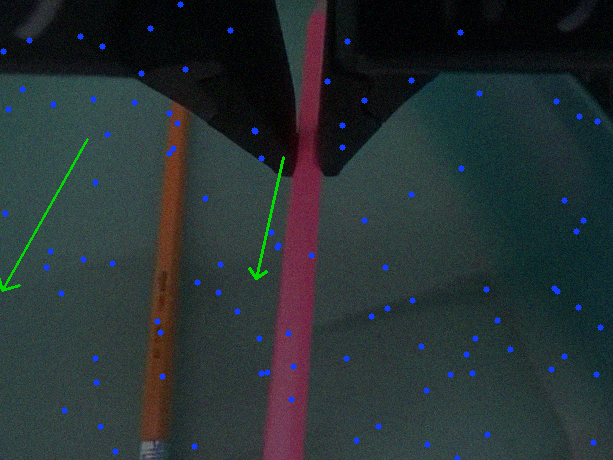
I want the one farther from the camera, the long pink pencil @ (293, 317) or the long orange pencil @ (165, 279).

I'd go with the long orange pencil.

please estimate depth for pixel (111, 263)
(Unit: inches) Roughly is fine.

I'd estimate 6 inches.

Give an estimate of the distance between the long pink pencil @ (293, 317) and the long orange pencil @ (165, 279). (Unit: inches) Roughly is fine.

Straight line: 3 inches.

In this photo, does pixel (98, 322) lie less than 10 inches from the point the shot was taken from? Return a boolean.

True

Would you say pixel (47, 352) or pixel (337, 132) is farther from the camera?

Pixel (47, 352) is further.

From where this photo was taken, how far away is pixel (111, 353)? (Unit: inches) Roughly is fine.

Maybe 5 inches.

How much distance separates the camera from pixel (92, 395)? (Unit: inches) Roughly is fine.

The camera is 5 inches from pixel (92, 395).

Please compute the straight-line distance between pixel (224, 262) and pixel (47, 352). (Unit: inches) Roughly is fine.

2 inches or so.

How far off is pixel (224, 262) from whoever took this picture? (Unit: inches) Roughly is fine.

Roughly 6 inches.

